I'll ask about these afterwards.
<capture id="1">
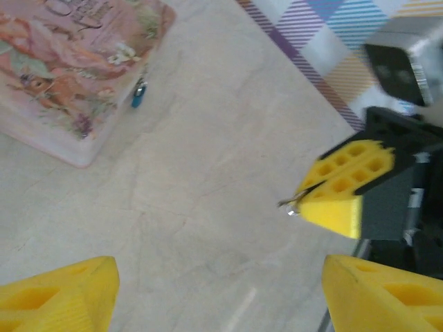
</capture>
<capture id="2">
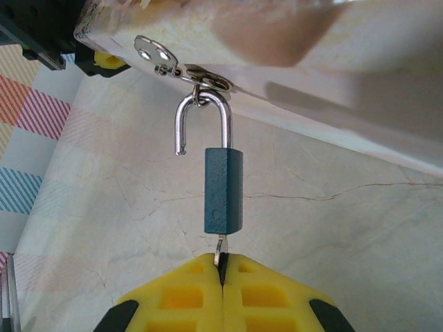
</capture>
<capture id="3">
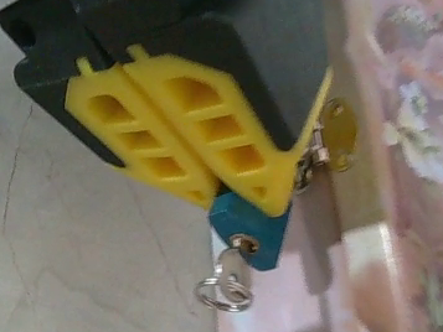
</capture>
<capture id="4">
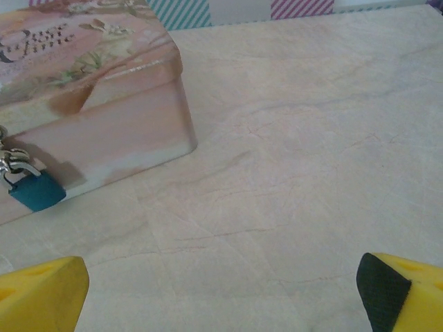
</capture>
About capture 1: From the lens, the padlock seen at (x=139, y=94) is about 354 millimeters away.
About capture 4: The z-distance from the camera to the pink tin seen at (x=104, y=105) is 167 millimeters.
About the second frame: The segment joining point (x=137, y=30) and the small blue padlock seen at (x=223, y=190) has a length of 55 millimeters.
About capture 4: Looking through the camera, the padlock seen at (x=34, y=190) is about 177 millimeters away.
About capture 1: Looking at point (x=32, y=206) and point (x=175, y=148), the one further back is point (x=175, y=148).
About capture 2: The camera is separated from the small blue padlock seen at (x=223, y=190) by 79 millimeters.
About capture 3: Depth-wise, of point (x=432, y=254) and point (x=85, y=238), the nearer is point (x=432, y=254).
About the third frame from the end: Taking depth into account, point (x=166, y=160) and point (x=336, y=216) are 139 millimeters apart.
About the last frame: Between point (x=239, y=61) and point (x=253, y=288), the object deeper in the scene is point (x=239, y=61).
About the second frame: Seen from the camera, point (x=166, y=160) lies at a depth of 212 millimeters.
